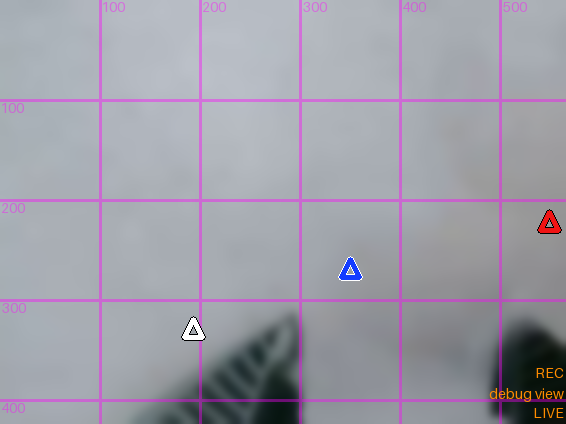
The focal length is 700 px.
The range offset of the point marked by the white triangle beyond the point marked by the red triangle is 2 cm.
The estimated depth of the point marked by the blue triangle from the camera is 13 cm.
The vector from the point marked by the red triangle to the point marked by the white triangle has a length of 7 cm.
